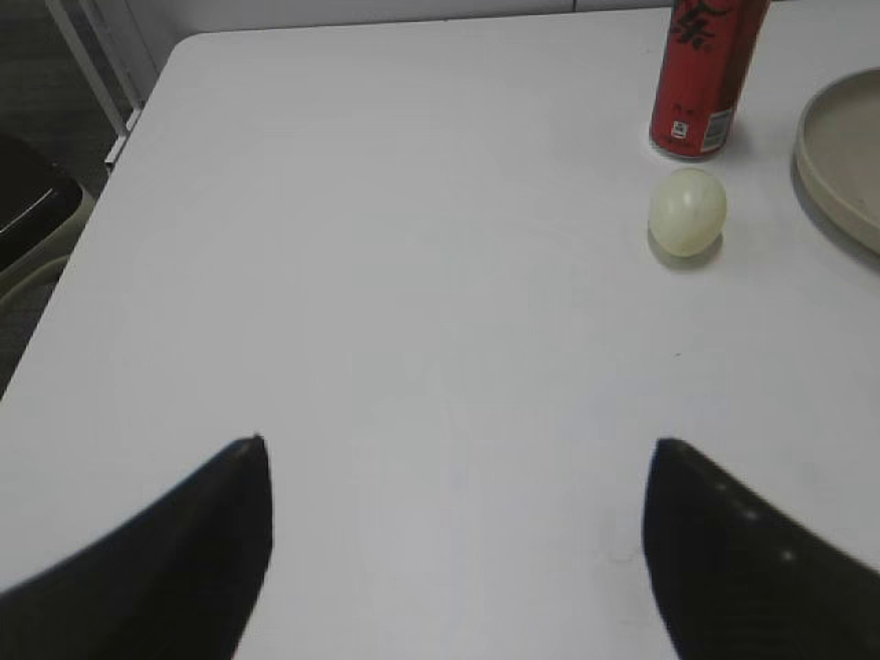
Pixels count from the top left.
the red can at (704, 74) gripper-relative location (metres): 0.163 to the right, 0.055 up and 0.358 forward
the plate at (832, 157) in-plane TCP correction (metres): 0.256 to the right and 0.003 up
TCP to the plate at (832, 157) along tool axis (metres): 0.359
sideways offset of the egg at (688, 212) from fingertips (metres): 0.141 to the right
